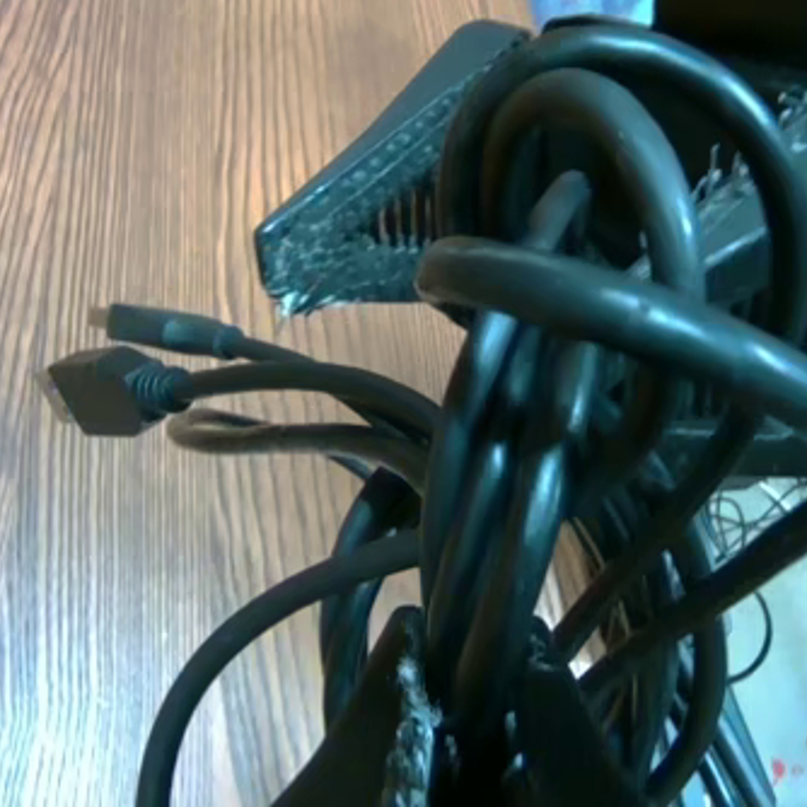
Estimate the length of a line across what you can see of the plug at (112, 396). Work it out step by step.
True span ≈ 1.5 cm
Opposite edges: (112, 349), (112, 436)
Span in pixels = 436 - 349 = 87 px
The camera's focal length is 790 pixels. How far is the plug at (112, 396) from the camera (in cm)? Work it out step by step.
Depth = focal length * true span / span in pixels = 790 * 1.5 / 87 = 13.6 cm
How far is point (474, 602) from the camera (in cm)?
7.9
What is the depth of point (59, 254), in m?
0.442
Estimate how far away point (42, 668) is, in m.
0.344
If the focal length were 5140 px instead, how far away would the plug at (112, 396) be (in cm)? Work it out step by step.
Depth = focal length * true span / span in pixels = 5140 * 1.5 / 87 = 88.6 cm
